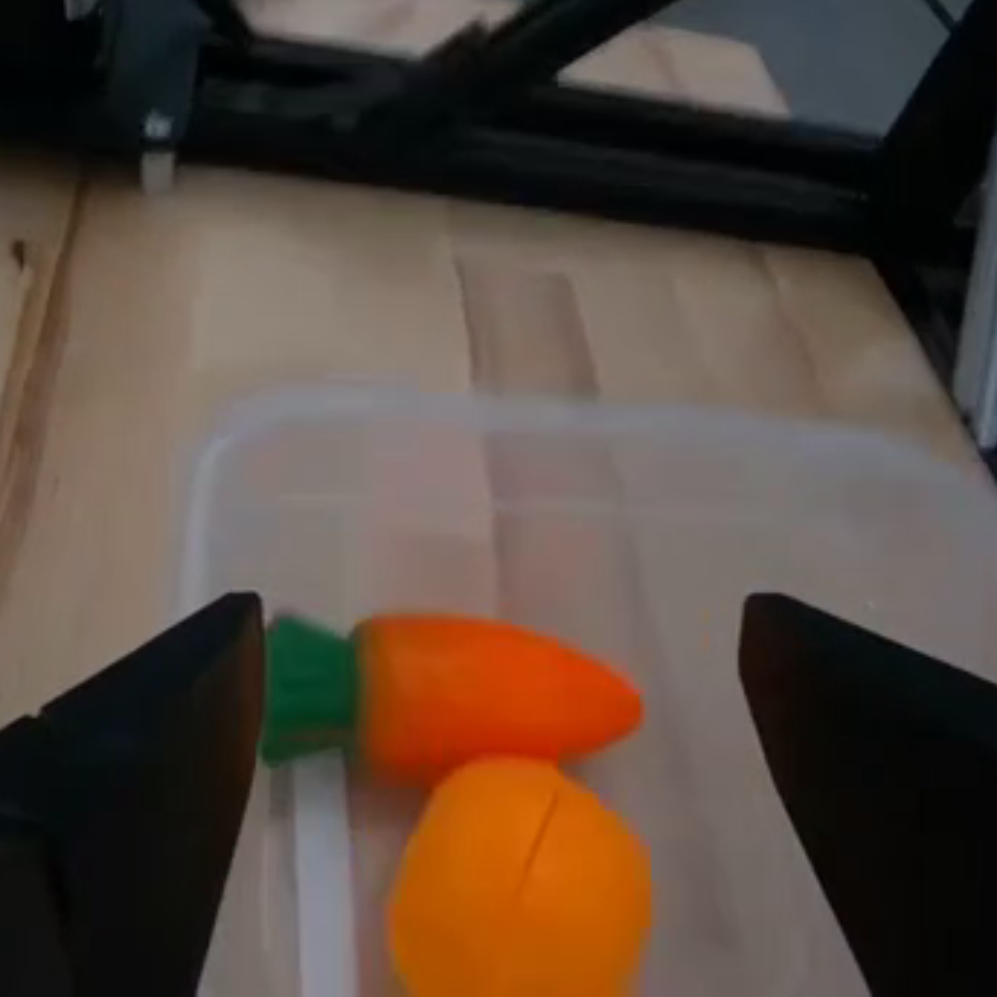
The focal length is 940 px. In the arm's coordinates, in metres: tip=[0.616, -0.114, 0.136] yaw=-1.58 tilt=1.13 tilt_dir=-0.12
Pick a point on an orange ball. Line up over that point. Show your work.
Orange ball: at (518, 914)
Spot straight below the gripper: (347, 969)
Offset right in the image ≈ 0.025 m
Offset up in the image ≈ -0.001 m
Image right, in the arm's axes = (cos(yaw), sin(yaw)) = (cos(-1.58), sin(-1.58)) = (-0.009, -1.000)
Image up, in the arm's axes = (-sin(yaw), cos(yaw)) = (1.000, -0.009)
Move = offset right · image right + offset up · image up = 0.025 · (-0.009, -1.000) + (-0.001) · (1.000, -0.009) = (-0.001, -0.025) m
New position = tip + move = (0.616, -0.114) + (-0.001, -0.025) = (0.615, -0.139) m
Length of the move = √((-0.001)² + (-0.025)²) = 0.025 m
Lined up to begin with (within 0.02 m)? 0.025 ≥ 0.02, so no
